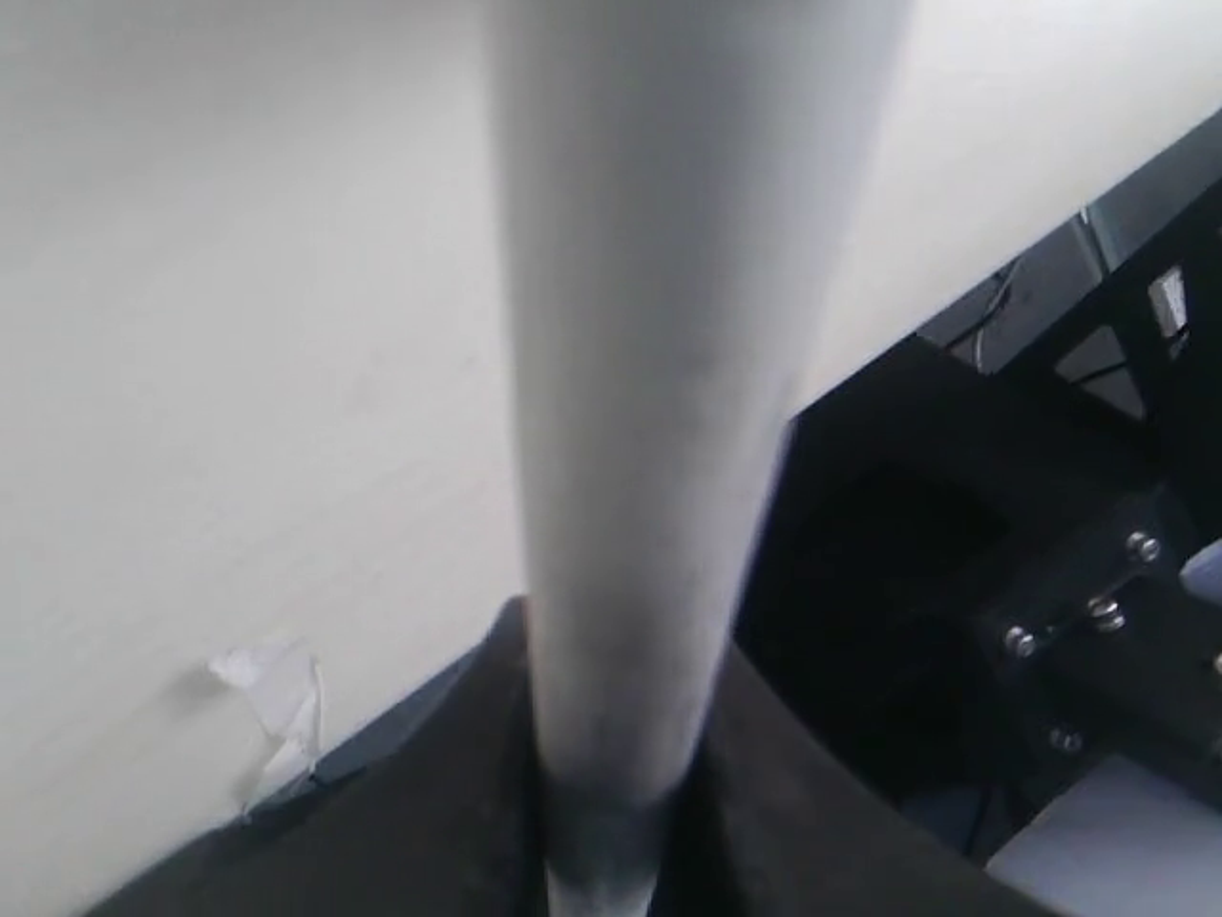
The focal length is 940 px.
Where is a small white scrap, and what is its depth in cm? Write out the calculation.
Location: (277, 677)
Edge pixels: (257, 643), (292, 780)
Apparent size = sqrt((292 - 257)^2 + (780 - 643)^2) = 141 px
Physical size ≈ 3.9 cm
Depth = focal length * physical size / apparent size = 940 * 3.9 / 141 = 26.0 cm
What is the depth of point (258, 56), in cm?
22.2
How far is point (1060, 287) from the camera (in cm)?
114.0
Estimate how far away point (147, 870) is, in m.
0.242
